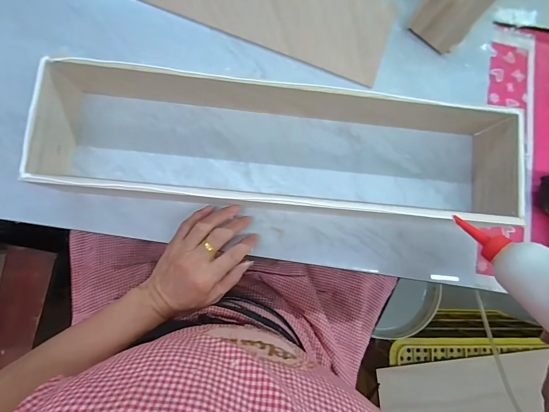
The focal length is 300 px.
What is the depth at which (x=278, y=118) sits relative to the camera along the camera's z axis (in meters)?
0.42

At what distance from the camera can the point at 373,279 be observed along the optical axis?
1.597 ft

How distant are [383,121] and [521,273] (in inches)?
10.19

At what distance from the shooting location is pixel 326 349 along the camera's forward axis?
429 millimetres

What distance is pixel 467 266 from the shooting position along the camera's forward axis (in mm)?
411

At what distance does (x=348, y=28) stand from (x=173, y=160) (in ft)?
1.04

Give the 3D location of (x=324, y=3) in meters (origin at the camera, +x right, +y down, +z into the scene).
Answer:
(0.072, -0.295, 0.432)

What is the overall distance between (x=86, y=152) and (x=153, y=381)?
324 millimetres

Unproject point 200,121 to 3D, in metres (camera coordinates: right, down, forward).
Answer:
(-0.102, -0.116, 0.408)

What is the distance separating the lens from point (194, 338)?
0.747ft

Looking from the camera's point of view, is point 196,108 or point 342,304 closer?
point 196,108

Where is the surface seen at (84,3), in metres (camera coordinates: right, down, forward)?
(-0.257, -0.273, 0.399)

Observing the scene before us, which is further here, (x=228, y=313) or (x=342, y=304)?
(x=342, y=304)

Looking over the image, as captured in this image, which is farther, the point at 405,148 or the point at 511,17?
the point at 511,17

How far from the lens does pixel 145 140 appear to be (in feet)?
1.28

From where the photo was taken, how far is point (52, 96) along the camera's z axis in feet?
1.11

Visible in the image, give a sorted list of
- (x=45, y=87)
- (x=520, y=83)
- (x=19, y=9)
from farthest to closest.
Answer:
1. (x=520, y=83)
2. (x=19, y=9)
3. (x=45, y=87)

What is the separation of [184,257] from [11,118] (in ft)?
0.99

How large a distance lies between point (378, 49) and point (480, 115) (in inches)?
6.72

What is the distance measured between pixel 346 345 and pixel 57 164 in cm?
46.2

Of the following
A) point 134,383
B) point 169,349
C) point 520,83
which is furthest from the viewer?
point 520,83

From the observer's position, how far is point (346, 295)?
0.48 meters

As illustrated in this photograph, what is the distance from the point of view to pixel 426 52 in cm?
43.8
